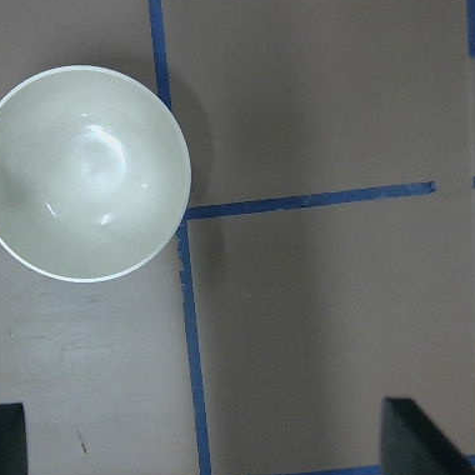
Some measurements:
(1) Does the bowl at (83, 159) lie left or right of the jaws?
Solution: left
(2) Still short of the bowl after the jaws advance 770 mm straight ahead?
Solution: no
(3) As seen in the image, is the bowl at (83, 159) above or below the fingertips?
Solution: above
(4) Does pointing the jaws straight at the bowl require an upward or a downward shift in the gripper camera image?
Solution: up
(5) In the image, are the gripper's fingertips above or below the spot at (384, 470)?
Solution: above
